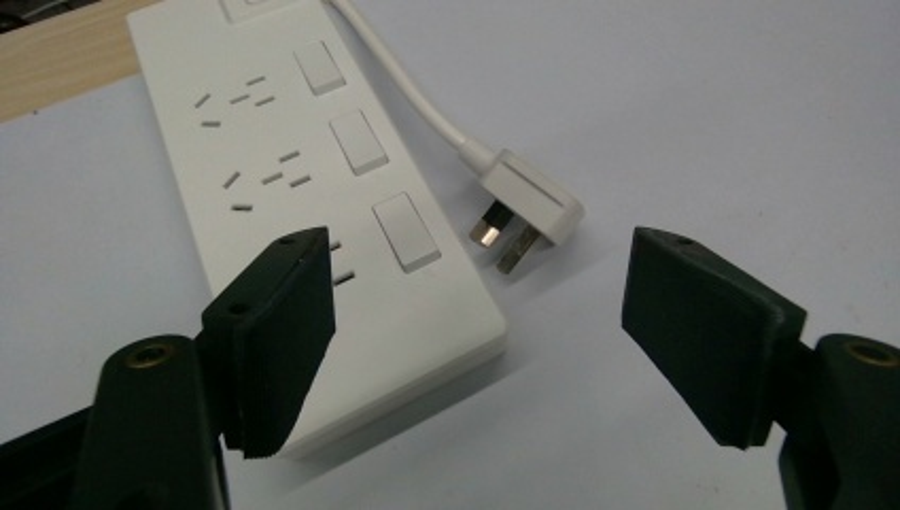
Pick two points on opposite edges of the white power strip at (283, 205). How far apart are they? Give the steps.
Physical size ≈ 8.3 cm
Edge pixels: (199, 242), (405, 153)
Apparent size = √((405 - 199)² + (242 - 153)²) = 224 px
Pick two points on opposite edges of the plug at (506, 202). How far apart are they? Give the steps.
Physical size ≈ 3.5 cm
Edge pixels: (478, 241), (534, 166)
Apparent size = √((534 - 478)² + (241 - 166)²) = 94 px
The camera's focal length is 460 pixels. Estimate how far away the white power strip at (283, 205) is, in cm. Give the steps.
Distance = focal length × physical size / apparent size = 460 × 8.3 / 224 = 17.0 cm
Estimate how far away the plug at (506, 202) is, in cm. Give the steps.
Distance = focal length × physical size / apparent size = 460 × 3.5 / 94 = 17.1 cm
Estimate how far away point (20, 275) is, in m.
0.189
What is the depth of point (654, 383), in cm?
16.5
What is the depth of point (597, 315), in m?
0.176
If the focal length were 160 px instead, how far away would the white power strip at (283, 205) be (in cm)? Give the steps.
Distance = focal length × physical size / apparent size = 160 × 8.3 / 224 = 5.9 cm
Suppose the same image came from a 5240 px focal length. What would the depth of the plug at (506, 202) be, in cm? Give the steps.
Distance = focal length × physical size / apparent size = 5240 × 3.5 / 94 = 195.1 cm
